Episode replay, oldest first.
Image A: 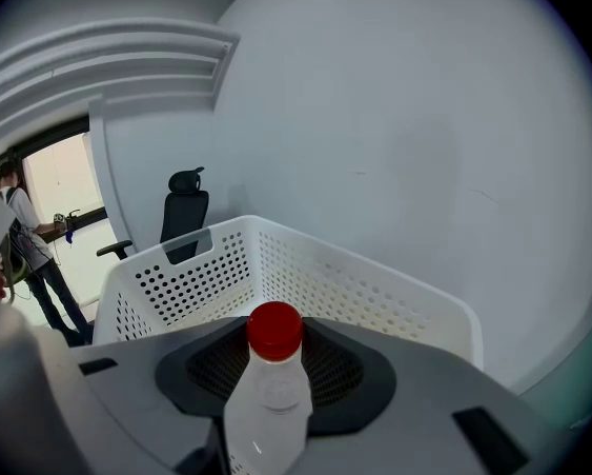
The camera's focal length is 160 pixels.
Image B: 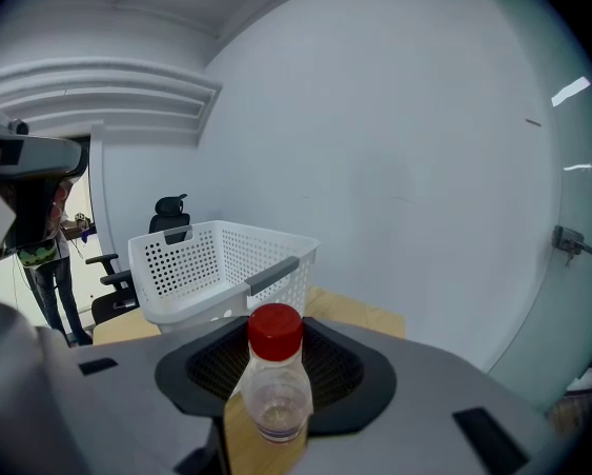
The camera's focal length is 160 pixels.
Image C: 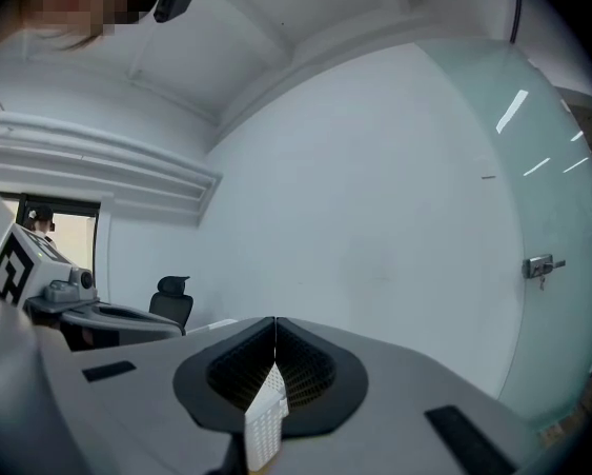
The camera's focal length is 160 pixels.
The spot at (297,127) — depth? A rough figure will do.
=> approx. 40 in
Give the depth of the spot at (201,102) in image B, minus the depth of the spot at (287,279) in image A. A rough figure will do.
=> 33 in
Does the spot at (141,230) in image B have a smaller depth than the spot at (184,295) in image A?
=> nope
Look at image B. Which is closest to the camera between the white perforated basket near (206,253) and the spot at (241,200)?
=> the white perforated basket near (206,253)
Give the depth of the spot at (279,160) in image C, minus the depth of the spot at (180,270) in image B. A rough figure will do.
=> 27 in
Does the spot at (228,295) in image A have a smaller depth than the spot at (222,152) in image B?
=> yep
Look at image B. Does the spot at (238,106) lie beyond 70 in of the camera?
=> nope
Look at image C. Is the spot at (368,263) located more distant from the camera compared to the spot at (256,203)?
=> nope
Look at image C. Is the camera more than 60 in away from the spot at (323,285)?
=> nope
